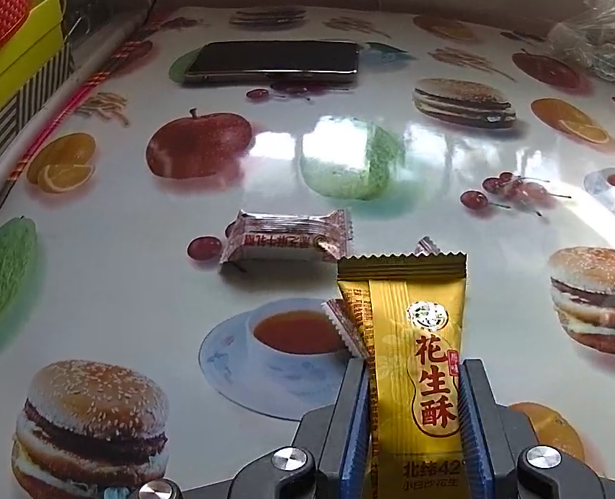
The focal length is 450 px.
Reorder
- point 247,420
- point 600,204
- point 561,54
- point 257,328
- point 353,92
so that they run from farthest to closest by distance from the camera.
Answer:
point 561,54, point 353,92, point 600,204, point 257,328, point 247,420

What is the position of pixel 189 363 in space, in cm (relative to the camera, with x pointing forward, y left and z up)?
(21.2, 6.1, -5.5)

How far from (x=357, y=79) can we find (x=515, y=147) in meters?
0.155

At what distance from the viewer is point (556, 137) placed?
329 millimetres

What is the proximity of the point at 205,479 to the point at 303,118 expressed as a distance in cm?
26.3

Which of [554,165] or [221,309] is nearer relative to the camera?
[221,309]

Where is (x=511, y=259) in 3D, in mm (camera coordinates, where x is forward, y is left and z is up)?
(246, -121, -6)

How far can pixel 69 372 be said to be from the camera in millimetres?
209

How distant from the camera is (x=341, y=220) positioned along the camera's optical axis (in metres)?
0.250

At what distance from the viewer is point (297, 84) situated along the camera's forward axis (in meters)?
0.378

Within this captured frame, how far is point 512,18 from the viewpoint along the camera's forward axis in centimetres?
50.8

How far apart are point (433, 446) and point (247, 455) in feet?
0.362

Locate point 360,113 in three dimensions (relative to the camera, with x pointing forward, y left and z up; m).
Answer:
(0.345, -0.040, 0.109)

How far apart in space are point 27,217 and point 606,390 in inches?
15.31

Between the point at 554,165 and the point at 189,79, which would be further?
the point at 189,79

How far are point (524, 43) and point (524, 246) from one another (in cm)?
35.8

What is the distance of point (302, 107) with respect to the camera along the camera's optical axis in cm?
35.1

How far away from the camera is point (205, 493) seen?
76mm

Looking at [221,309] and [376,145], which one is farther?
[376,145]

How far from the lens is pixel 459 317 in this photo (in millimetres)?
118

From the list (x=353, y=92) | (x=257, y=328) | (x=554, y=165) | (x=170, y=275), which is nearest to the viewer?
(x=257, y=328)

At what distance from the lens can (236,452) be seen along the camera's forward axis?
18.3 centimetres

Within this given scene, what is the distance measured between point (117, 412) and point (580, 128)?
1.374 feet
